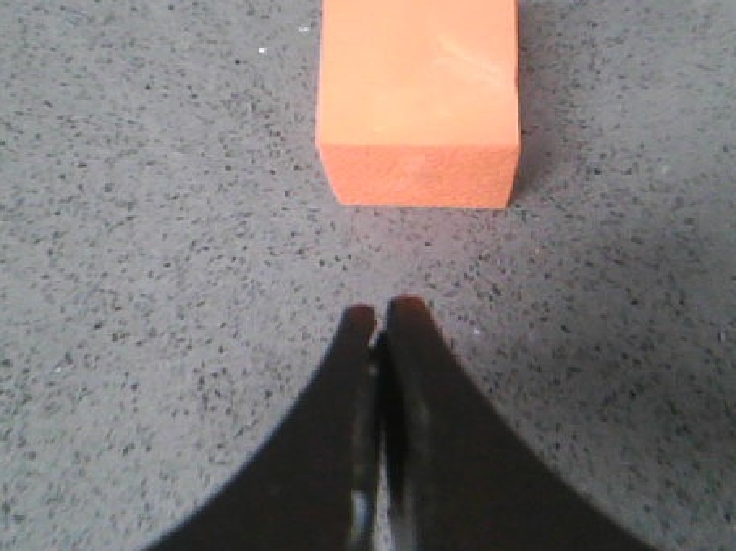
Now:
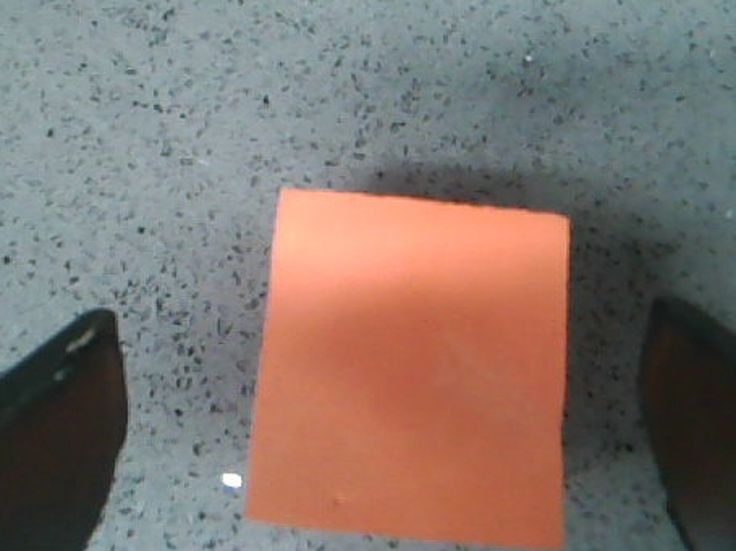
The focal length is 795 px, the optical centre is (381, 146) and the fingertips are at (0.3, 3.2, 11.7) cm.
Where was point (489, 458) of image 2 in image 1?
[469, 100]
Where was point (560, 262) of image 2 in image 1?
out of view
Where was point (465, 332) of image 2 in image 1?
[450, 33]
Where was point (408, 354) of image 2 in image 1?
[414, 48]
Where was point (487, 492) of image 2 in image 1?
[469, 118]
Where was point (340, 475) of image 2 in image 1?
[375, 118]
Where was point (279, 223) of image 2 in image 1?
out of view
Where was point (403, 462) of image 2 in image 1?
[414, 107]
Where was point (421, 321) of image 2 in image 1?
[422, 30]
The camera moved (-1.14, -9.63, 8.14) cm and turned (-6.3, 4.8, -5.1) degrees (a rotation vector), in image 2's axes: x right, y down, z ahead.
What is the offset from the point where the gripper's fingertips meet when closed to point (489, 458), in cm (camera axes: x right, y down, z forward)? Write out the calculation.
Same point in image 1: (469, 100)
Lens distortion: small
Corrected for the turn = (469, 100) rotated by (6.3, -4.8, 5.1) degrees = (410, 17)
Parallax in y = 17 − 458 = -441 px
Pixels from centre = 17 − 146 = -129 px
Depth = (focal length × move down − pixels from centre × move ahead) / parallax = (795 × (-9.63) − (-129) × 8.14) / (-441) = (-7655.85 − (-1050.06)) / (-441) = -6605.79 / (-441) = 15.0 cm
Right of the camera = (x − centre x) × depth / focal length = (489 − 381) × 15.0 / 795 = 2.0 cm
Down from the camera = (y − centre y) × depth / focal length = (458 − 146) × 15.0 / 795 = 5.9 cm
Offset = (right, down, depth) − fingertips = (2.0, 5.9, 15.0) − (0.3, 3.2, 11.7) = (1.7, 2.7, 3.3) cm
Between the fingers? no
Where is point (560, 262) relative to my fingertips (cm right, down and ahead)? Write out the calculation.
Same point in image 1: out of view, so can't triangulate
Estimated depth ≈ 16.2 cm
Right of the camera = (x − centre x) × depth / focal length = (560 − 381) × 16.2 / 795 = 3.6 cm
Down from the camera = (y − centre y) × depth / focal length = (262 − 146) × 16.2 / 795 = 2.4 cm
Offset = (right, down, depth) − fingertips = (3.6, 2.4, 16.2) − (0.3, 3.2, 11.7) = (3.3, -0.8, 4.5) cm
Between the fingers? no
